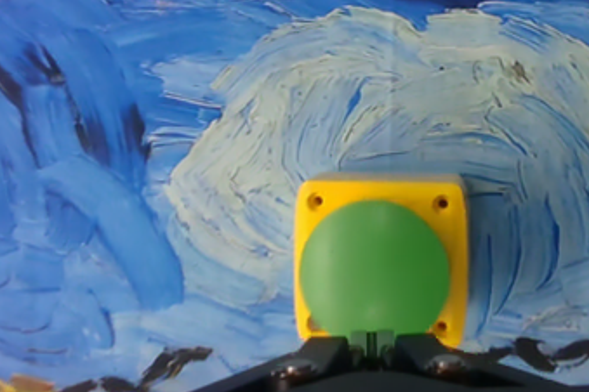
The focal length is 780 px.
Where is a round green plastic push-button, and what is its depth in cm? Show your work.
Position in the image: (374, 266)
Edge pixels: (299, 270), (447, 266)
Size in the image = sqrt((447 - 299)**2 + (270 - 266)**2) = 148 px
True size ~ 5.7 cm
Distance from the camera = focal length * true size / size in the image = 780 * 5.7 / 148 = 30.0 cm
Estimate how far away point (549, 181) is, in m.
0.376
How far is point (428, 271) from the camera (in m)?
0.299
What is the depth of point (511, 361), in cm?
37.7
